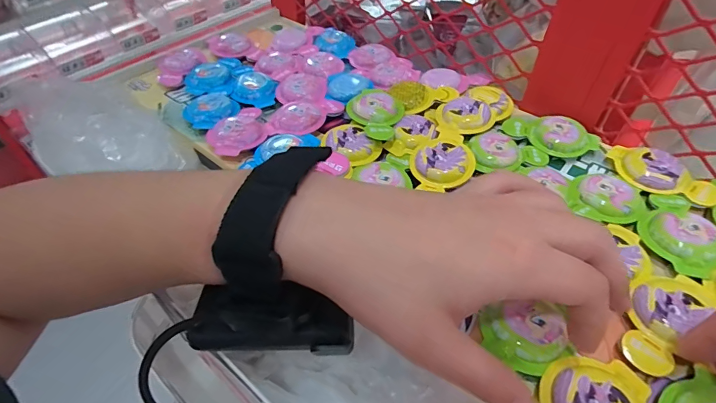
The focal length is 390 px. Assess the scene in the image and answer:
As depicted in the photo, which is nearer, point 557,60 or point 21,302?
point 21,302

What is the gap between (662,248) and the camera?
230mm

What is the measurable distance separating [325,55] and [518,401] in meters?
0.332

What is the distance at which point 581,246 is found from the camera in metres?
0.158

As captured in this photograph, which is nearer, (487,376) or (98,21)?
(487,376)

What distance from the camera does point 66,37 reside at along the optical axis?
1898 millimetres

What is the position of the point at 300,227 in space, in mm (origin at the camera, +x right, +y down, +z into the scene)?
(-22, 10, 148)

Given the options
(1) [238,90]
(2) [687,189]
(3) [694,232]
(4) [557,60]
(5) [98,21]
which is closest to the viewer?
(3) [694,232]

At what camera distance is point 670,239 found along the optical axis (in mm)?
230

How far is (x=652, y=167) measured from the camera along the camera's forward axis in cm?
27.0

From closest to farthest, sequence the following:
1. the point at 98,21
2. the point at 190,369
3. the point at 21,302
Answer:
the point at 21,302, the point at 190,369, the point at 98,21

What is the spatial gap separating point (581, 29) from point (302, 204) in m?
0.250

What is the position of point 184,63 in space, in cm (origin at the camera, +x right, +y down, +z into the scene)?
(-16.6, -13.2, 37.3)

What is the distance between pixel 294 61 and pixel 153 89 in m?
0.134

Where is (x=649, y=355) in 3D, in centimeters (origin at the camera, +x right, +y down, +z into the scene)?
(13.6, 7.2, 18.6)

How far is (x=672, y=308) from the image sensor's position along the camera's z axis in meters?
0.197

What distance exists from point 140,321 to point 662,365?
61.6 cm

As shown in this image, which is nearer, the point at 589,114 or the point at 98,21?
the point at 589,114

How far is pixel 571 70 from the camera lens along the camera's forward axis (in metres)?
0.297

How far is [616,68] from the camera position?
10.82 inches

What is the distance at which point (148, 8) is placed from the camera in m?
2.018

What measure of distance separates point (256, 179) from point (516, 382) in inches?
5.20

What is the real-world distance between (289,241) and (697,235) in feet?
0.771
